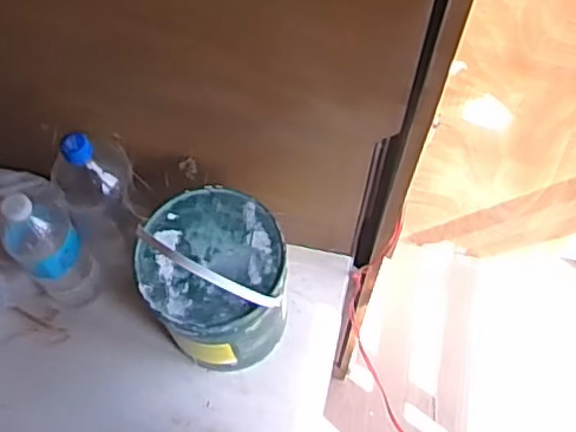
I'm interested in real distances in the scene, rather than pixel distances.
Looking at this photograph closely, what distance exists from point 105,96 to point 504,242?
1.204 metres

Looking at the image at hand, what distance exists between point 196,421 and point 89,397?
0.147 m

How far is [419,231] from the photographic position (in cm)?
171.5

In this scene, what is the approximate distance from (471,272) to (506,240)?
0.126m

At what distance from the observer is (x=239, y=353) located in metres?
0.832

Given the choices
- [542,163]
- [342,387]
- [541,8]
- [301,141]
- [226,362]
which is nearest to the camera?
[301,141]

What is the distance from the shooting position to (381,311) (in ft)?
5.657

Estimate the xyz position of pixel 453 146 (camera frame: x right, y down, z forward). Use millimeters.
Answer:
(330, -138, 1330)

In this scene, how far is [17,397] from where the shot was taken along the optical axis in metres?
0.877

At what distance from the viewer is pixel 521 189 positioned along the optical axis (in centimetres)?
145.0

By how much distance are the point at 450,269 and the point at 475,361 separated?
0.242 metres

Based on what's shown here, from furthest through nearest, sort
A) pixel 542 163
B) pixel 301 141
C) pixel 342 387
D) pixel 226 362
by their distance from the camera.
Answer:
pixel 342 387
pixel 542 163
pixel 226 362
pixel 301 141

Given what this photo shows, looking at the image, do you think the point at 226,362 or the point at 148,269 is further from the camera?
the point at 226,362

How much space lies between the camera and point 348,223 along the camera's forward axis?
2.864 feet

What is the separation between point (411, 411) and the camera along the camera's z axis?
1.659m

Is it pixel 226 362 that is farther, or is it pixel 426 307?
pixel 426 307

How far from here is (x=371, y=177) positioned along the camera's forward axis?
0.765 meters

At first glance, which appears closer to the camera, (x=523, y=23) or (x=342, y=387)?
(x=523, y=23)

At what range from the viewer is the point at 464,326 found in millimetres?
1700

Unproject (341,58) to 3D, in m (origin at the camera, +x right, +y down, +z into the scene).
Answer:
(0.049, -0.143, 0.605)

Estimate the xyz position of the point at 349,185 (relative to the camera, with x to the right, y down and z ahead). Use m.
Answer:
(0.073, -0.036, 0.792)

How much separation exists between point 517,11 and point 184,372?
2.350 feet

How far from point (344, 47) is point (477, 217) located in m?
1.092
